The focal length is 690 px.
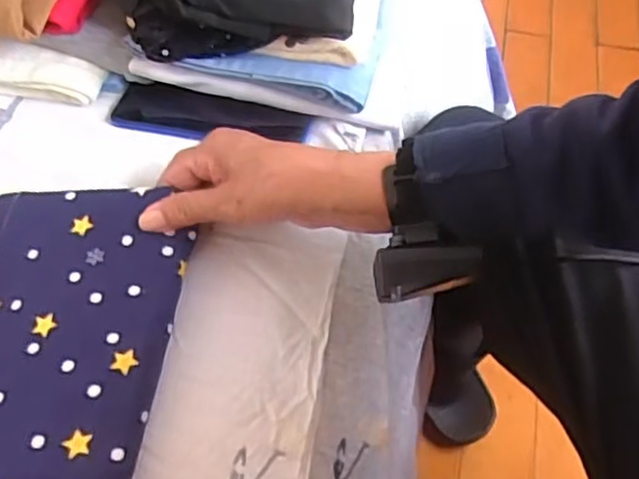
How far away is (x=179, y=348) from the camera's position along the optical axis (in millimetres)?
470

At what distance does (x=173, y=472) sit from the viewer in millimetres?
439

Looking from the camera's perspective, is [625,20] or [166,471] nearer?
[166,471]

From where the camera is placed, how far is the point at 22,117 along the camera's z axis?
58.4 centimetres

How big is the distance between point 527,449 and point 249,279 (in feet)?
1.76

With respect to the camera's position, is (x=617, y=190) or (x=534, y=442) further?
(x=534, y=442)

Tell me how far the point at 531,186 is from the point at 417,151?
0.243 ft

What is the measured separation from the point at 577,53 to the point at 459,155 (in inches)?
40.65

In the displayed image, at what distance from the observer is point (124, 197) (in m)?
0.48

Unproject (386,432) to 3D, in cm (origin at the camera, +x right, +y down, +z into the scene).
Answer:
(4.9, 13.0, 50.7)

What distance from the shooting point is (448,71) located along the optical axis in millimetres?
857

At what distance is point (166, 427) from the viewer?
17.68 inches

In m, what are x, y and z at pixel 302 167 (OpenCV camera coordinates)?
(-0.009, -0.048, 0.438)

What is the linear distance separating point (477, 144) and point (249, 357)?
20.2 centimetres

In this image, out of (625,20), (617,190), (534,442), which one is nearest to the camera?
(617,190)

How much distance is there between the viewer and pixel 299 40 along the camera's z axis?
1.707 ft

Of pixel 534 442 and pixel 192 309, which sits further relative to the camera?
pixel 534 442

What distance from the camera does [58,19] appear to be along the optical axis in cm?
54.1

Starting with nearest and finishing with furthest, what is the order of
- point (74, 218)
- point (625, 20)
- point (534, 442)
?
point (74, 218) < point (534, 442) < point (625, 20)

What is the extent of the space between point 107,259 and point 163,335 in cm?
6.2

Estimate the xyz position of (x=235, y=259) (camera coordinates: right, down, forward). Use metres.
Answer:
(-0.058, 0.010, 0.505)

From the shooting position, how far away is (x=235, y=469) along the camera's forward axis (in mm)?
444

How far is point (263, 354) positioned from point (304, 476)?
77 millimetres
